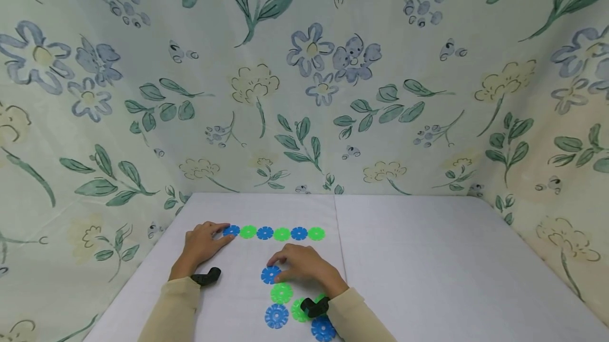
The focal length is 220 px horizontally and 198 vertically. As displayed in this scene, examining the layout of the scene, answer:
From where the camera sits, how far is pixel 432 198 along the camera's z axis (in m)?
0.753

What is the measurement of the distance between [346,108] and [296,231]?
399 mm

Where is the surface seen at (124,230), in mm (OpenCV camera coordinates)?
(-413, 155, 525)

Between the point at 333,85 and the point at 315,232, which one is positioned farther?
the point at 315,232

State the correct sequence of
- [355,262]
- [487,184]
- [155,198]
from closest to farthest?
[355,262] → [155,198] → [487,184]

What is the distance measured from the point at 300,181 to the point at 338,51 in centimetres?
42.6

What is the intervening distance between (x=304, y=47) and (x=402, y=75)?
0.240 meters

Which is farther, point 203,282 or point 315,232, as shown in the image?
point 315,232

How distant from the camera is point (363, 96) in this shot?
559 mm

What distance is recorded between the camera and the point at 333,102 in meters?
0.574

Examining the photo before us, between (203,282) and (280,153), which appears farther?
(280,153)

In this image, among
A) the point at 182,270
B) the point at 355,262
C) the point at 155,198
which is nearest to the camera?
the point at 182,270

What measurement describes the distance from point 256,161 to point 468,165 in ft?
2.135

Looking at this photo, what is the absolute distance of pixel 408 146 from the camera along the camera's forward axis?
0.650m

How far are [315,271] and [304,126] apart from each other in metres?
0.401

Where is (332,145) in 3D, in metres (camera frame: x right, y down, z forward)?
(0.094, -0.083, 0.654)

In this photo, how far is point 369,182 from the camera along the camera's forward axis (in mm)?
739

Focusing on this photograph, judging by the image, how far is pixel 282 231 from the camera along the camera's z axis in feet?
2.127

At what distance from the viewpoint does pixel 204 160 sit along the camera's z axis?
2.313 ft

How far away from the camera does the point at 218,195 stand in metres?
0.779

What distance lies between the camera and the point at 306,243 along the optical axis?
61.4 cm

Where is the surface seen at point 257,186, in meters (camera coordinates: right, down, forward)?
(-0.148, 0.062, 0.772)

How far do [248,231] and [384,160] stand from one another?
46.8cm
